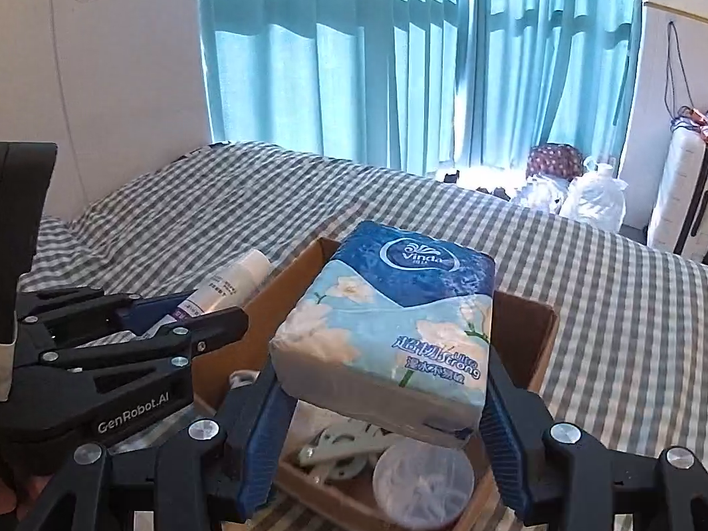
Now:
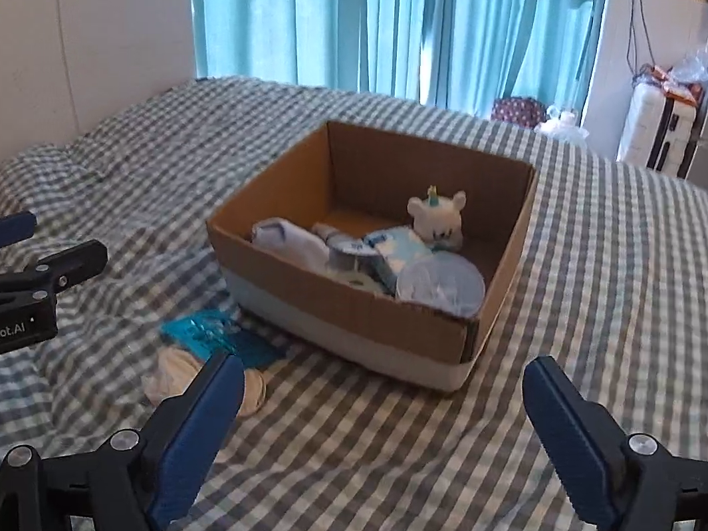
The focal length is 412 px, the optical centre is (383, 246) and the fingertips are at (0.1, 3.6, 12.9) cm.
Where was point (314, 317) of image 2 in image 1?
[289, 490]
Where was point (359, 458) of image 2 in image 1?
out of view
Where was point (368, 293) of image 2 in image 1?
[342, 493]
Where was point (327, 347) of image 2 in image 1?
[308, 506]
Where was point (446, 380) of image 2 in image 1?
out of view
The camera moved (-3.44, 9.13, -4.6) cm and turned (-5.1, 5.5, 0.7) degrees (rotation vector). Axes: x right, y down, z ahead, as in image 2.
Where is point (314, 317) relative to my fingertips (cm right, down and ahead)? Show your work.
Match in image 1: (289, 490)
Lens distortion: too large to triangulate
Depth by eye: about 28.7 cm
Right of the camera: about -5.0 cm
Down from the camera: about 5.1 cm
Offset = (right, down, depth) - fingertips = (-5.0, 5.1, 28.7) - (0.1, 3.6, 12.9) = (-5.1, 1.5, 15.8) cm
Between the fingers? no
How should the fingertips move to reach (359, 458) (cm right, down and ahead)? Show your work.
Match in image 1: out of view, so can't triangulate
Depth by eye: about 26.3 cm
Right of the camera: about -1.7 cm
Down from the camera: about 15.0 cm
Offset = (right, down, depth) - fingertips = (-1.7, 15.0, 26.3) - (0.1, 3.6, 12.9) = (-1.8, 11.4, 13.4) cm
Between the fingers? no
